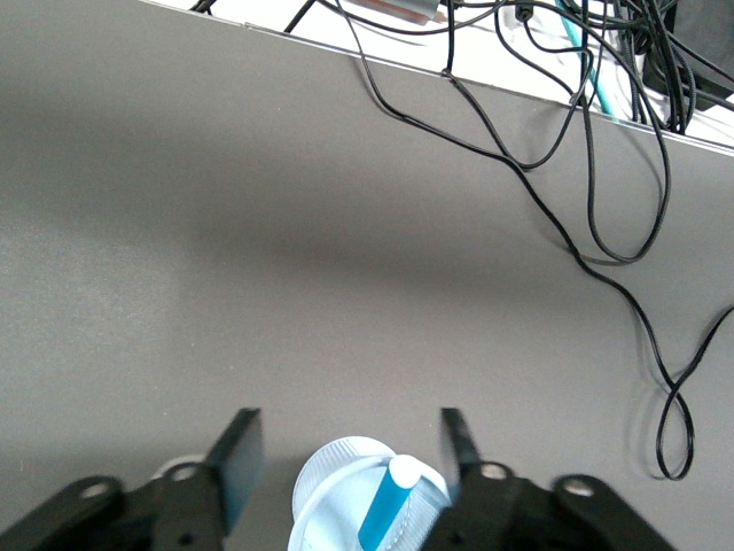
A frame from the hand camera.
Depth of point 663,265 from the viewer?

15.8in

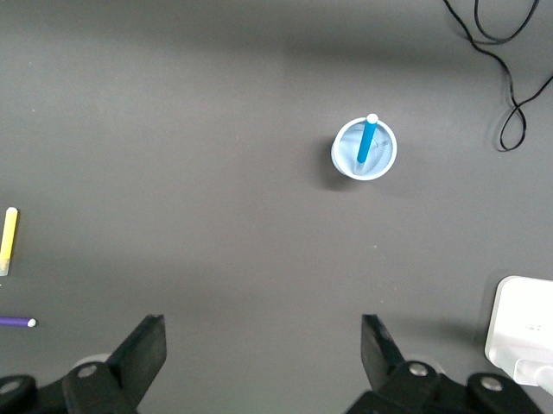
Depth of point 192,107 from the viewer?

22.9in

